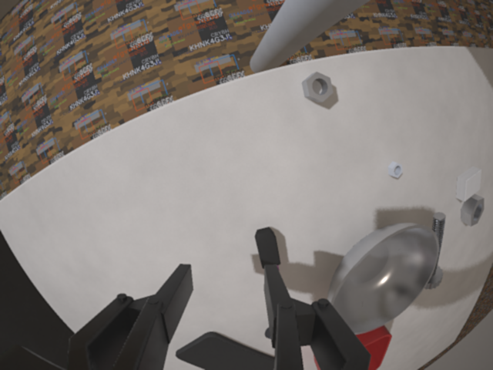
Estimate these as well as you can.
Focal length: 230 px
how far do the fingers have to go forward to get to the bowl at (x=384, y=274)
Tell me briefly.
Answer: Around 3.4 inches to go.
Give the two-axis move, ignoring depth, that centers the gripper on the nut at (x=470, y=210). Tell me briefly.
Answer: Jog 12.0 inches right and 0.7 inches up.
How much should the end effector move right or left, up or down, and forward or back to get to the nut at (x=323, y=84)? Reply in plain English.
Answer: To get to the nut at (x=323, y=84): 2.7 inches right, 5.0 inches up and 1.3 inches forward.
